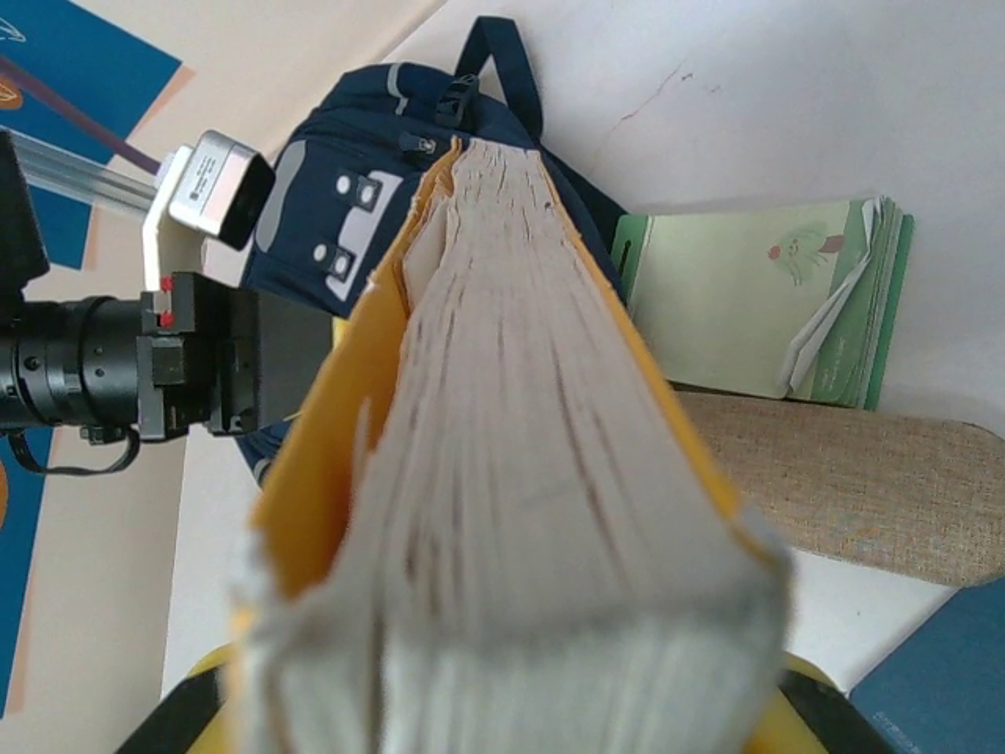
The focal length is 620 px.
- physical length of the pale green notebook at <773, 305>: 13 cm
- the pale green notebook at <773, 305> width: 9 cm
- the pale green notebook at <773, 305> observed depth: 29 cm
